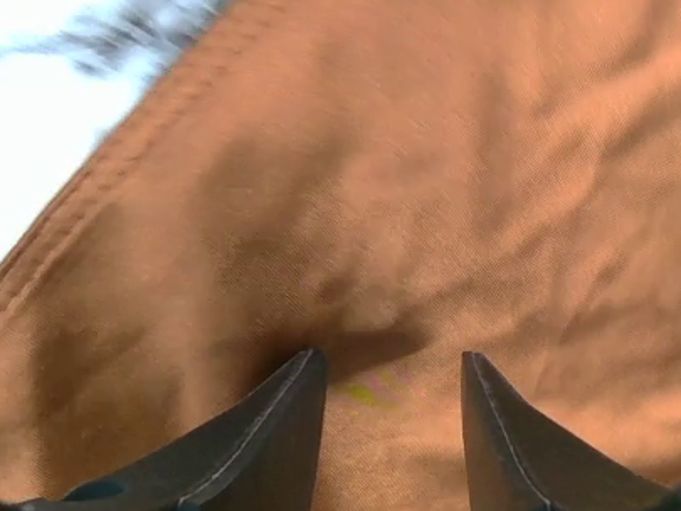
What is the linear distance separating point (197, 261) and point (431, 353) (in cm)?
6.3

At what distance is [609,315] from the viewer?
179 millimetres

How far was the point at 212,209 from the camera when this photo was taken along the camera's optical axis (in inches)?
5.40

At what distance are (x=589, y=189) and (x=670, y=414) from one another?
8.7 cm

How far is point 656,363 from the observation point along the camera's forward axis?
19.0cm

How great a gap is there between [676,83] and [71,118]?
137 mm

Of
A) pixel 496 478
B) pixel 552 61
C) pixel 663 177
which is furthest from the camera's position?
pixel 663 177

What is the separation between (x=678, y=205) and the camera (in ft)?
0.563

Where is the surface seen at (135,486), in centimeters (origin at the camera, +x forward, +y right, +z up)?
(7.8, -2.4, -2.7)

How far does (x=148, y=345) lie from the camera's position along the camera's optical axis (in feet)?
0.471

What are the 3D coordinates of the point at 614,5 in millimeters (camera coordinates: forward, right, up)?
(145, 62, 57)

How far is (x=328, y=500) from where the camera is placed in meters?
0.174

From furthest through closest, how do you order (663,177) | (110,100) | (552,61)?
(663,177) > (552,61) > (110,100)

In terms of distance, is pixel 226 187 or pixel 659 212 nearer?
pixel 226 187

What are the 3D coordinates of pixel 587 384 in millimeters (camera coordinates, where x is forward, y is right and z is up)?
(185, 73, -38)

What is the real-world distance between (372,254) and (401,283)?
1.1 centimetres

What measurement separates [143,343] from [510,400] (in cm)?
7.8

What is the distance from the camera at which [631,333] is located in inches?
7.21

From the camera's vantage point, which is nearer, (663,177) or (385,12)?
(385,12)

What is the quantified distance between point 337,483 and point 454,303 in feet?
0.189

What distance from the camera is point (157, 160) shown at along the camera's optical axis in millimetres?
131

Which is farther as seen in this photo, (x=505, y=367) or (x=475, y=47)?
(x=505, y=367)

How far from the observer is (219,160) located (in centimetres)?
13.4
